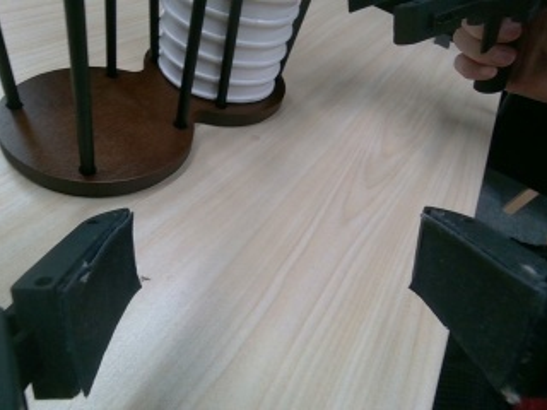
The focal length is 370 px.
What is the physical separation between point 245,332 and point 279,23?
174mm

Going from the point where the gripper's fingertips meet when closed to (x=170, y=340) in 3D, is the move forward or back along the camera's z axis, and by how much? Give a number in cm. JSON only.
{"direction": "forward", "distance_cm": 3.4}

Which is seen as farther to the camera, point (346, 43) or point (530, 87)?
point (346, 43)

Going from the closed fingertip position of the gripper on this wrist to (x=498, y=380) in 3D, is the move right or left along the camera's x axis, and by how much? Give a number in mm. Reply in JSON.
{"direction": "right", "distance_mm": 43}

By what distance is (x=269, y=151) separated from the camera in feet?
0.81

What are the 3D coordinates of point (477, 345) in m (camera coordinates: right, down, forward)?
(0.041, 0.029, 0.079)

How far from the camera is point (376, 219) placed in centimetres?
23.5

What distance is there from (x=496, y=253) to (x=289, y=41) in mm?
226

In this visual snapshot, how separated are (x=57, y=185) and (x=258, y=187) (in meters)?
0.11

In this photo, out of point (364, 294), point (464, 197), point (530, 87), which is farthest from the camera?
point (530, 87)

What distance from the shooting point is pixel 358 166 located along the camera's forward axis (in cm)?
26.6

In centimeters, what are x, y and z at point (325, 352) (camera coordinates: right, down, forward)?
(2.3, 6.5, 16.6)

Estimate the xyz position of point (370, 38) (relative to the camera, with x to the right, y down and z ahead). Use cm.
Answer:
(11.0, -19.2, 43.8)

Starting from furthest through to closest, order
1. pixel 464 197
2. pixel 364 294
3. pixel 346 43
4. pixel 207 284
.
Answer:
pixel 346 43
pixel 464 197
pixel 364 294
pixel 207 284

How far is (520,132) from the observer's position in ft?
4.40

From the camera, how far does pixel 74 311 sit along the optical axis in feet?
0.21

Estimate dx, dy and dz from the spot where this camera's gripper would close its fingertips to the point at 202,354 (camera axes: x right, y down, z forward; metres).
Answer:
(-0.028, 0.053, 0.035)

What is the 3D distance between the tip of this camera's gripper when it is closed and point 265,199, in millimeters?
104

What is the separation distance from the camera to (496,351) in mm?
74

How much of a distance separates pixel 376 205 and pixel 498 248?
0.17 meters

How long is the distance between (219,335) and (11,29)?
270 mm

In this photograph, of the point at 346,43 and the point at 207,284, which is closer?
the point at 207,284

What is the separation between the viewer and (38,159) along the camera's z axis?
172 mm

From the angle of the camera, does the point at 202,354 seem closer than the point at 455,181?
Yes

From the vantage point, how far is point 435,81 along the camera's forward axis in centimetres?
41.2

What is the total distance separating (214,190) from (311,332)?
9.2 cm

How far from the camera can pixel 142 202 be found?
0.618ft
